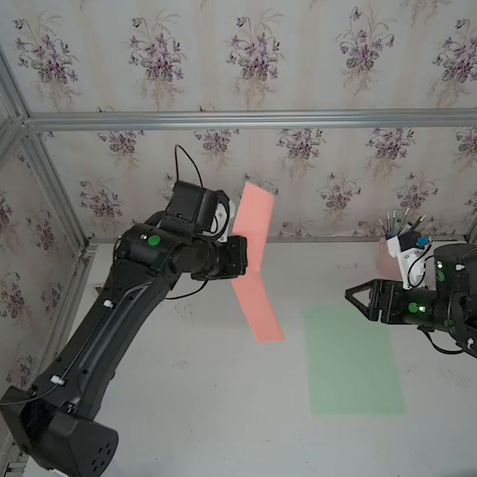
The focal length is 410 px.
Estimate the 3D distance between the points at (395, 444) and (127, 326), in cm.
61.4
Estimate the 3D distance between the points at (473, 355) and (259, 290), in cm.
39.8
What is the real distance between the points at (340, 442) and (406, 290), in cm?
39.9
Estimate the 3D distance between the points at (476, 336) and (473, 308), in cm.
4.9
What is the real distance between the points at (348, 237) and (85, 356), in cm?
95.2
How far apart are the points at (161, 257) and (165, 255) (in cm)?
0.5
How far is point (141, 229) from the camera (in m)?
0.523
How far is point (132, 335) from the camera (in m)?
0.496
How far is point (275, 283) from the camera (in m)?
0.794
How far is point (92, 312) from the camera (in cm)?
47.2
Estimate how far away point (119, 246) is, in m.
0.510
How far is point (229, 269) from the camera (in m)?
0.663
